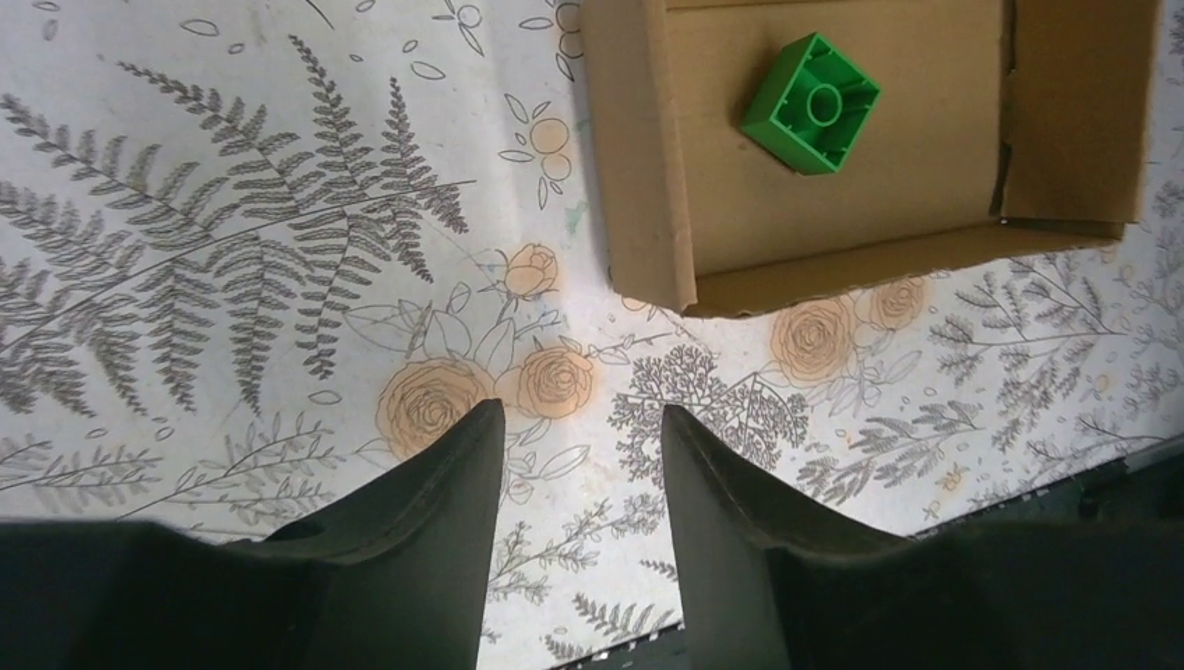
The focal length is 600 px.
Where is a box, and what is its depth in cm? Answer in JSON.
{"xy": [993, 173], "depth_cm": 24.7}
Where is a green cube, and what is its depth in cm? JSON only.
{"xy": [811, 105], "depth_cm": 20.2}
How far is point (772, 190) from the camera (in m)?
0.220
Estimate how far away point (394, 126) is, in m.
0.181
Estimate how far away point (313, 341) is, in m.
0.186
